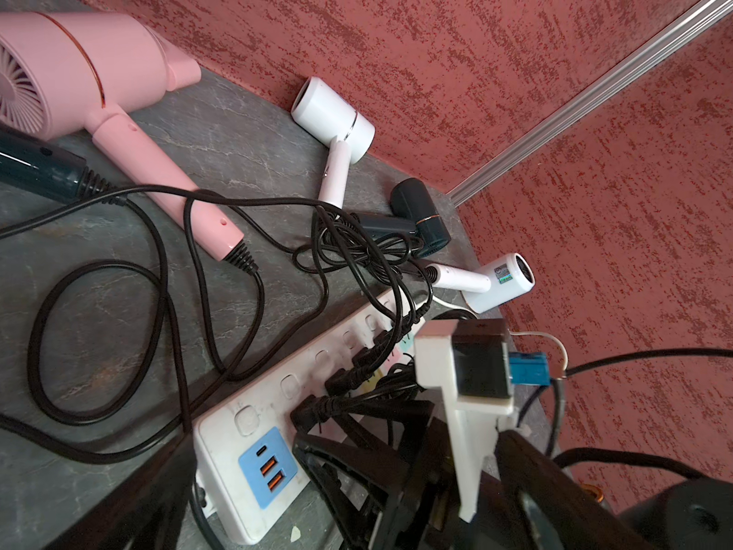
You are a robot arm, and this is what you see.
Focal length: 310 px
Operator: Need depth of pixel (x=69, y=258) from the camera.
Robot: Estimated at 194 millimeters.
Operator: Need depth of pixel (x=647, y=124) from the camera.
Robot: Estimated at 634 millimeters.
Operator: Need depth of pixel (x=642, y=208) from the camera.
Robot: Estimated at 629 millimeters.
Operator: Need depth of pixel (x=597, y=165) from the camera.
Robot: Estimated at 681 millimeters.
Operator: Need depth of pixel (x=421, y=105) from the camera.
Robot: Estimated at 563 millimeters.
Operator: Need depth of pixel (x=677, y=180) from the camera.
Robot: Estimated at 601 millimeters.
